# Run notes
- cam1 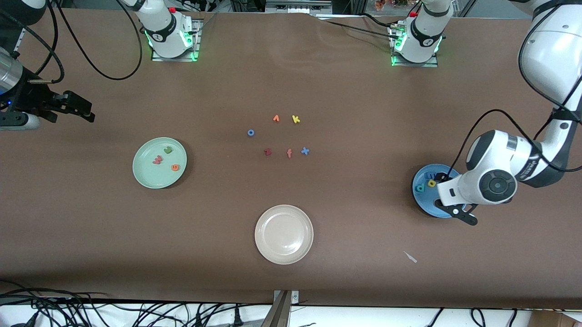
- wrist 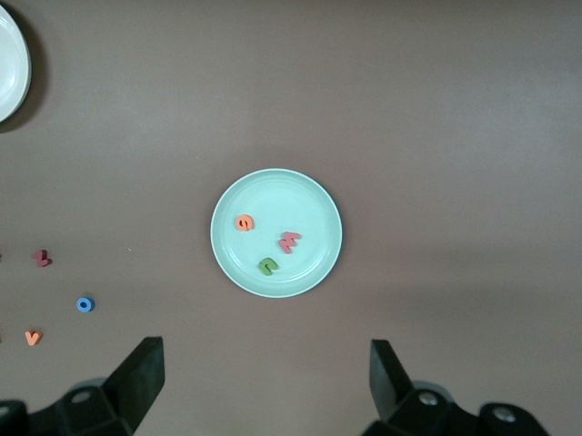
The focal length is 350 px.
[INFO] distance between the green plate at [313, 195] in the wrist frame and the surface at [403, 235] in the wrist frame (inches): 6.0
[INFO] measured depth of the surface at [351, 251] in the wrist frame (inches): 21.8
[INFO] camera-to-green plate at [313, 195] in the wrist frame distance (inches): 21.0
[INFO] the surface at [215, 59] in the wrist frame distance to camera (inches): 20.5
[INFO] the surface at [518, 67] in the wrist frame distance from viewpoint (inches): 19.9
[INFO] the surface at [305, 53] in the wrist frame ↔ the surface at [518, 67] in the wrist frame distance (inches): 12.2
